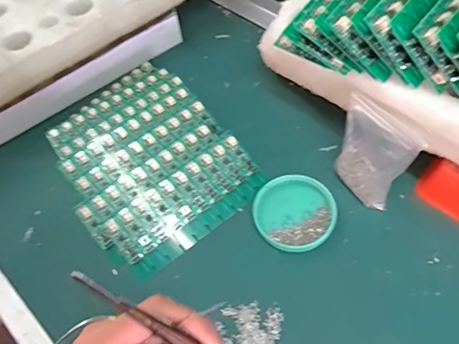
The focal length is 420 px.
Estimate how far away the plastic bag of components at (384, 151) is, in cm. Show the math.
Edges: (413, 127), (364, 205)
Real span ≈ 7.5 cm
Span in pixels = √((413 − 364)² + (205 − 127)²) = 92 px
Distance from the camera = focal length × real span / span in pixels = 420 × 7.5 / 92 = 34.2 cm
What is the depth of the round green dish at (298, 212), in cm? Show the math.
Edges: (252, 213), (337, 213)
Real span ≈ 7.2 cm
Span in pixels = 337 − 252 = 85 px
Distance from the camera = focal length × real span / span in pixels = 420 × 7.2 / 85 = 35.6 cm
